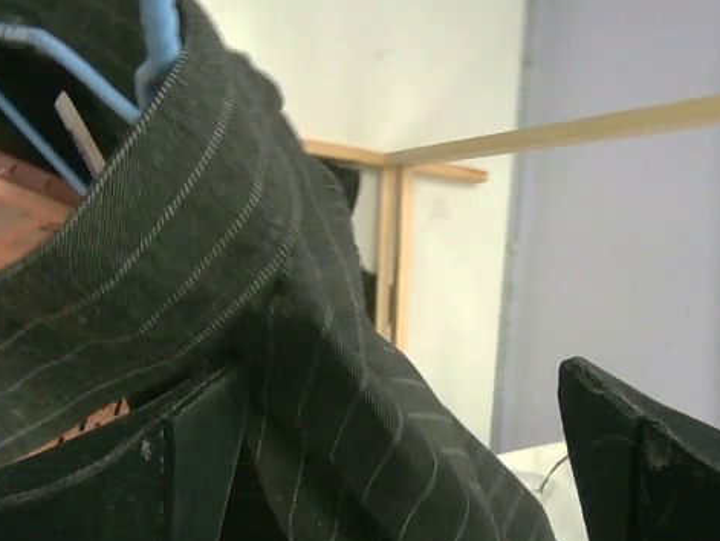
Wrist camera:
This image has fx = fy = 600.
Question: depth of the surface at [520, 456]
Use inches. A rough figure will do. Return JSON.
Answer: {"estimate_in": 25}

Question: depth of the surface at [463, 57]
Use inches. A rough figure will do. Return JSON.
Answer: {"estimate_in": 27}

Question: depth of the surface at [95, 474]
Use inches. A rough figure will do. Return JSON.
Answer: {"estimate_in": 3}

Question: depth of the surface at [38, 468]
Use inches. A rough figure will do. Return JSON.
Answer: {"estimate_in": 3}

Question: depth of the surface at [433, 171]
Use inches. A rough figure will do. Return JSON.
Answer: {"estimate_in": 25}

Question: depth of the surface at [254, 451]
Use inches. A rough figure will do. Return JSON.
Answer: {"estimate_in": 5}

